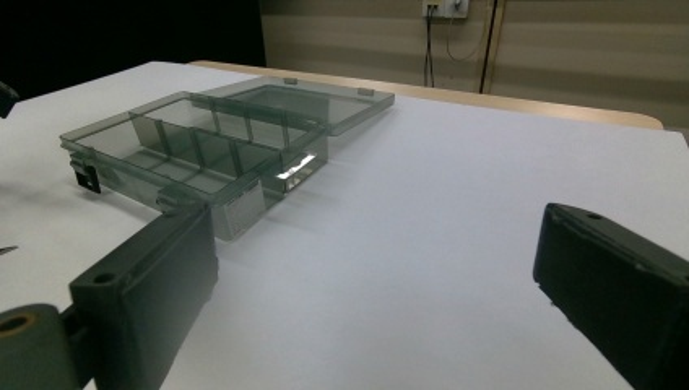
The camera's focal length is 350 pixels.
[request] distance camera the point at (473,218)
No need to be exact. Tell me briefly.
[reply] About 247 mm.
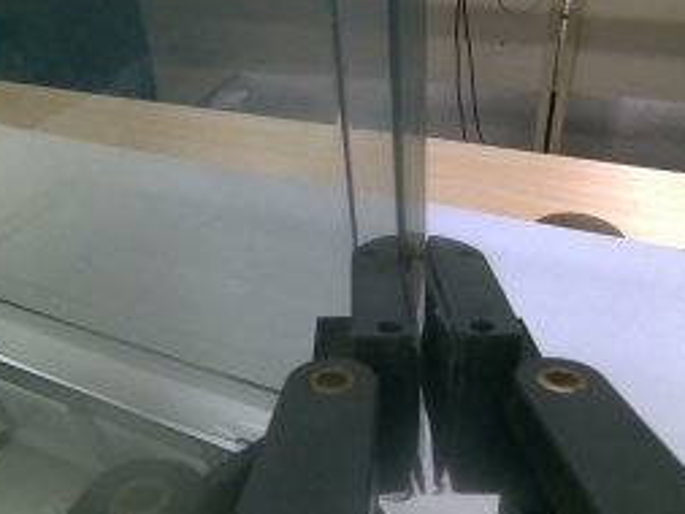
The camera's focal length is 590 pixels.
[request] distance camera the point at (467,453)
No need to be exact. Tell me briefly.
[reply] About 77 mm.
